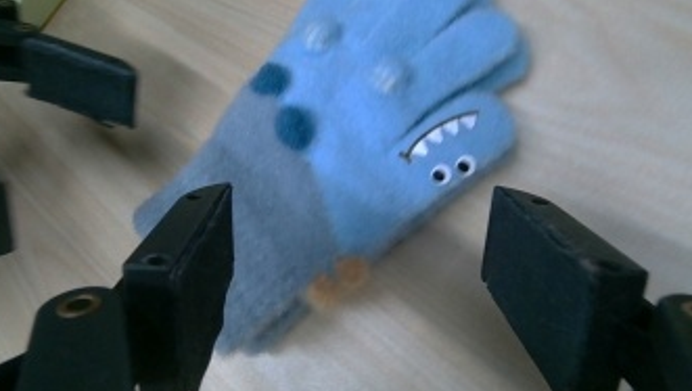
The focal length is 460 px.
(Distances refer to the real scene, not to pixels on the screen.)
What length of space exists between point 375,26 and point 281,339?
0.347 feet

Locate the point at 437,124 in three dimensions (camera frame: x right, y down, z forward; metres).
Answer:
(0.027, -0.021, 0.137)

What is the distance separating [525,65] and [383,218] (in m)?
0.063

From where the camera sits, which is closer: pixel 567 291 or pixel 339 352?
pixel 567 291

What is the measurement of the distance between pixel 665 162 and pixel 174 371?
12.7 cm

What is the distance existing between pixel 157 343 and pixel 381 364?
82mm

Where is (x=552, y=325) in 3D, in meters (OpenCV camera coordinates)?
(0.034, 0.021, 0.078)

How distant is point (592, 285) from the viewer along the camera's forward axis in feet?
0.222

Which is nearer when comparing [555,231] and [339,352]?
[555,231]

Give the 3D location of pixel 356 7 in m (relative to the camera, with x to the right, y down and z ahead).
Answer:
(0.003, -0.064, 0.153)

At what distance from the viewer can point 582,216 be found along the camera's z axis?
4.99 inches

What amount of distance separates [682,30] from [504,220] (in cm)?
8.8

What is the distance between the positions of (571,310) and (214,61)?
165mm

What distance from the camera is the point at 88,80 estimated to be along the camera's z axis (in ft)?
0.500

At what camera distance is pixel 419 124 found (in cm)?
13.8

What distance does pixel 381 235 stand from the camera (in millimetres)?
133

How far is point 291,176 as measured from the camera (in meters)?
0.140

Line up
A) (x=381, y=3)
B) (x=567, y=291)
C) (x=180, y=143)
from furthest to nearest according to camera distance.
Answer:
(x=180, y=143)
(x=381, y=3)
(x=567, y=291)

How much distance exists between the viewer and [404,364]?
0.132 metres

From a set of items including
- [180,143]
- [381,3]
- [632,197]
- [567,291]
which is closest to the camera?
[567,291]

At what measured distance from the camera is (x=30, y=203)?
207mm

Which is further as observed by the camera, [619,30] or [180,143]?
[180,143]

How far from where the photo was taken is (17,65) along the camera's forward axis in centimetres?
14.8
